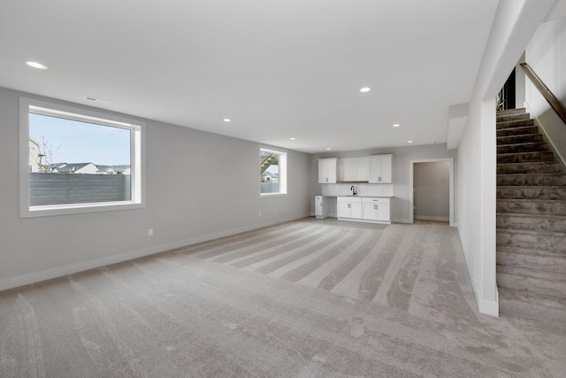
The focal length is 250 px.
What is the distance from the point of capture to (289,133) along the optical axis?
18.3ft

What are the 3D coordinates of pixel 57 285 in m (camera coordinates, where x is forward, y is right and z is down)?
(3.02, -2.77, 1.18)

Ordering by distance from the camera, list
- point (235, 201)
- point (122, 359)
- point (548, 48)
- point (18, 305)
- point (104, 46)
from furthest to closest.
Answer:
point (235, 201) > point (548, 48) > point (18, 305) > point (104, 46) > point (122, 359)

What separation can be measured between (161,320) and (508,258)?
3.59 meters

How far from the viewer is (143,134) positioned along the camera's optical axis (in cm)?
425

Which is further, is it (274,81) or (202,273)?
(202,273)

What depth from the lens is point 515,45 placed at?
54.2 inches

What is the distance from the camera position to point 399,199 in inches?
303

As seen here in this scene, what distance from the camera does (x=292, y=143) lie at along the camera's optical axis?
7.01 meters

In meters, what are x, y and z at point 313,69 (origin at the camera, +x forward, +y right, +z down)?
(2.50, 0.31, -1.21)

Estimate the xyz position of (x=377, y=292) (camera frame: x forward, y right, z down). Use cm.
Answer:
(279, 107, 117)

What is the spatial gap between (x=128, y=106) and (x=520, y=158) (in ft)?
19.0

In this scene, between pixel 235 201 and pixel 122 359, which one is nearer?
pixel 122 359

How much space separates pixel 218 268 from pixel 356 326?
2.14 metres

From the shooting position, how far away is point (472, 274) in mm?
2951

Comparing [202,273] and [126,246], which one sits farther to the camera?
[126,246]

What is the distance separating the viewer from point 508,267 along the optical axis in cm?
262

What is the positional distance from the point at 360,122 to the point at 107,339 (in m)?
4.62

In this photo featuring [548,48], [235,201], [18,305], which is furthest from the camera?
[235,201]

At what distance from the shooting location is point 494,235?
227 centimetres

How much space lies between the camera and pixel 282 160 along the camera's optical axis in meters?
8.01

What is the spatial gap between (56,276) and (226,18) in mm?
3878

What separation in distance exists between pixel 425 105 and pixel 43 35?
436 cm
